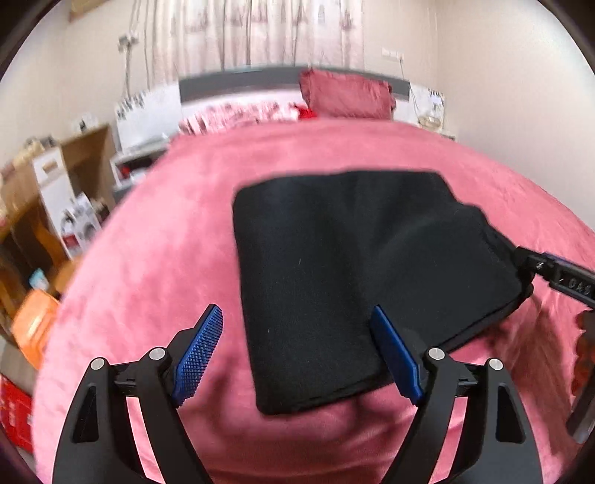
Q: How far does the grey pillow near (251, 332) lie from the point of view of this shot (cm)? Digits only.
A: No grey pillow in this image.
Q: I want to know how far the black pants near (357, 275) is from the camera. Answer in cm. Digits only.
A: 13.1
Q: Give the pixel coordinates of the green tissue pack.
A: Green tissue pack not visible.
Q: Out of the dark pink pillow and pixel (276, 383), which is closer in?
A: pixel (276, 383)
